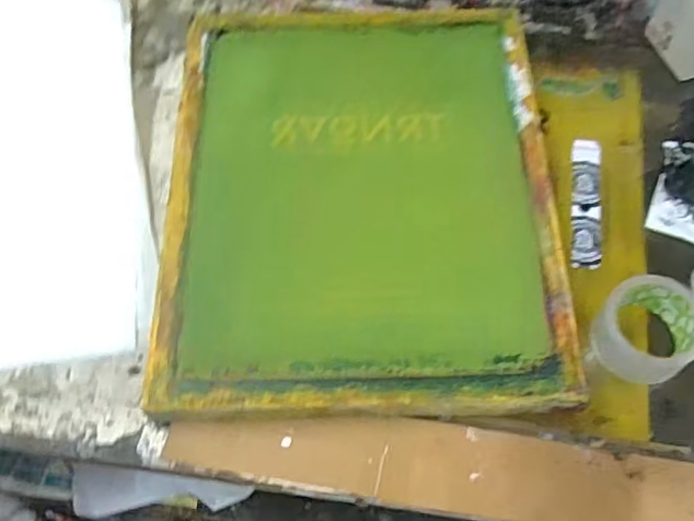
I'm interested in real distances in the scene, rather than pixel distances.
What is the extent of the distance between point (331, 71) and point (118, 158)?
263 millimetres

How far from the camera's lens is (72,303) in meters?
0.756

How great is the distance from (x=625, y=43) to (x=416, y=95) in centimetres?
30.9

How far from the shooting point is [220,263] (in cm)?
63.2

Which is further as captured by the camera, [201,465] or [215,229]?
[215,229]

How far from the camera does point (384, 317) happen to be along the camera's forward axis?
0.603 meters

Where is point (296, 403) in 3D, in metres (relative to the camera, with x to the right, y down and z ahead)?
(-0.045, 0.131, 0.565)

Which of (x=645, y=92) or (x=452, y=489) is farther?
(x=645, y=92)

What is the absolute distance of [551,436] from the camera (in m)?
0.575

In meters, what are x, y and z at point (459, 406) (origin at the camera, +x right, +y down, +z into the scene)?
(0.104, 0.134, 0.561)

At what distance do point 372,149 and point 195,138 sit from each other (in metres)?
0.195

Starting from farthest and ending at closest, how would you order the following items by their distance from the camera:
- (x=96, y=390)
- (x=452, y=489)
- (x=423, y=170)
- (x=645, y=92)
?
(x=645, y=92)
(x=423, y=170)
(x=96, y=390)
(x=452, y=489)

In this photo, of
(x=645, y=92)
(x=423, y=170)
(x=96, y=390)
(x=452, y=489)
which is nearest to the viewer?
(x=452, y=489)

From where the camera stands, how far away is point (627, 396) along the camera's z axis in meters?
0.628

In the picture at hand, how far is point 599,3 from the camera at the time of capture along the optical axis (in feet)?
2.747

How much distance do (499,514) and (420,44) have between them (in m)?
0.534

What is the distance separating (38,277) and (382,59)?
47.4cm

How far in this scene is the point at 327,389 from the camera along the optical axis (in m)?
0.567

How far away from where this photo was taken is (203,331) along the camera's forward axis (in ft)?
1.964

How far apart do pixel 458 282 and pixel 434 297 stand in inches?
1.14

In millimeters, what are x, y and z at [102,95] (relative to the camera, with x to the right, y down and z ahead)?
(-279, -186, 762)

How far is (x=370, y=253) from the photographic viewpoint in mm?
639

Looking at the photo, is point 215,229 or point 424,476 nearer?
point 424,476
